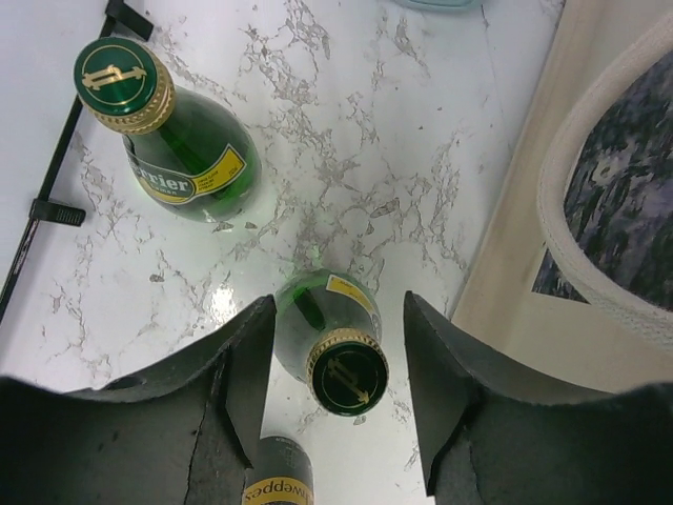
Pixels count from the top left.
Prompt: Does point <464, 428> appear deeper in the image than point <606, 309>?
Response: no

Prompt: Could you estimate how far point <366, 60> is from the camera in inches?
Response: 12.8 inches

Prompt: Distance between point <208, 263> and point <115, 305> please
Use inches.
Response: 2.9 inches

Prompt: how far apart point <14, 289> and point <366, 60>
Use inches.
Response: 12.3 inches

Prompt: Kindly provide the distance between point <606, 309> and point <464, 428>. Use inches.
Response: 4.5 inches

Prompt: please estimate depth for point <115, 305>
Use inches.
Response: 11.9 inches

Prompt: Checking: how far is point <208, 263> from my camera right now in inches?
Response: 12.2 inches

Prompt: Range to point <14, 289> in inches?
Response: 11.5 inches

